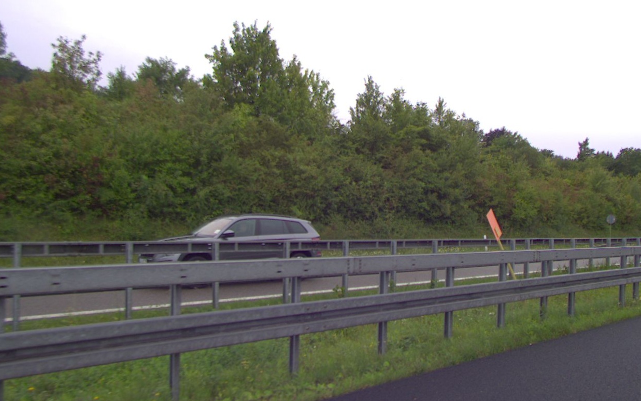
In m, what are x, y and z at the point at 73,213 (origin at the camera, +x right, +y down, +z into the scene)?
(-9.43, 0.53, 20.28)

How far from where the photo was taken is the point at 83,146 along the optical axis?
803 inches

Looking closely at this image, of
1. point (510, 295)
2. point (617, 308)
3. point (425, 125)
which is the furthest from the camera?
point (425, 125)

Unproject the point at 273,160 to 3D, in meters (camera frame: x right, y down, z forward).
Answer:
(-2.33, -1.92, 26.15)

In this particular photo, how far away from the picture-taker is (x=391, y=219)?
30.3 meters

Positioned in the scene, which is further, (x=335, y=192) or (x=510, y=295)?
(x=335, y=192)

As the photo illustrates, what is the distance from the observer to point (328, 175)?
27.4 m

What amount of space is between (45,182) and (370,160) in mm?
17699

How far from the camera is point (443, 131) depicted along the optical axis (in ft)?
121

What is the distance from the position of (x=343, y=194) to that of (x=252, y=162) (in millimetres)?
5878

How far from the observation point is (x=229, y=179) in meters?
24.0

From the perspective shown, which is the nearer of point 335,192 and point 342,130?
point 335,192

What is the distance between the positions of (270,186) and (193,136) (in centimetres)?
425

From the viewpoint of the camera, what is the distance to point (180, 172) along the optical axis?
73.8 feet

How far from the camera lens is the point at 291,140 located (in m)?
27.6

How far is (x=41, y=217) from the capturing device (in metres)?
19.2

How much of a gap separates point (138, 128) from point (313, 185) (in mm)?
8854

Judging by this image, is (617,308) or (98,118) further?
(98,118)

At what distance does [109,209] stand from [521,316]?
1700 cm

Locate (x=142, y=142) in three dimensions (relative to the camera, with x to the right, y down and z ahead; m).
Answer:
(-7.44, -2.32, 22.18)

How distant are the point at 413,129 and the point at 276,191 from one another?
11965 millimetres

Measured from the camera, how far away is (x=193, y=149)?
23.9 meters

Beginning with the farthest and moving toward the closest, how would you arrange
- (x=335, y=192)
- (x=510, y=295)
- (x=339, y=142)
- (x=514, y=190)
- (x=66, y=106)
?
1. (x=514, y=190)
2. (x=339, y=142)
3. (x=335, y=192)
4. (x=66, y=106)
5. (x=510, y=295)
